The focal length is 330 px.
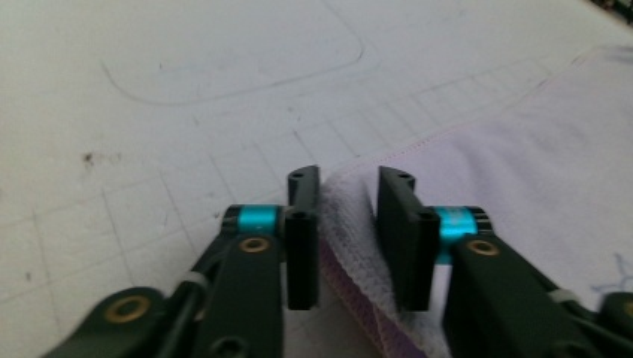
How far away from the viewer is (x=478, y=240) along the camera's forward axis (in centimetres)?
7.3

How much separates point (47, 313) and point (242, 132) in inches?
3.52

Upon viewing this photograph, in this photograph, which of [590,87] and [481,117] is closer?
[481,117]

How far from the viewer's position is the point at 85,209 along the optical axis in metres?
0.108

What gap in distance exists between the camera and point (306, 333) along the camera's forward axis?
0.333ft

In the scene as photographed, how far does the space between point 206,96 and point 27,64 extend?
0.242 ft

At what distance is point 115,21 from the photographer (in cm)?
16.5

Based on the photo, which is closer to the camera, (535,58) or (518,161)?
(518,161)

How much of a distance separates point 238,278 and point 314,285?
2.4 cm

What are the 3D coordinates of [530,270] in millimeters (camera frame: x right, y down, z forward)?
(43, 18, 64)

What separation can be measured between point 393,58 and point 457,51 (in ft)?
0.194

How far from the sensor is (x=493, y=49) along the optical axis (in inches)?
9.65

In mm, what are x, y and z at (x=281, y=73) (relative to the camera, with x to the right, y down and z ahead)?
(-19, -56, 171)

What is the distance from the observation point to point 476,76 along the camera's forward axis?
0.216m

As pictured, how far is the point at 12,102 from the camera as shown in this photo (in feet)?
0.410

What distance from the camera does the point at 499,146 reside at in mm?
175

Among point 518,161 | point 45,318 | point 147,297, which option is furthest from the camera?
point 518,161
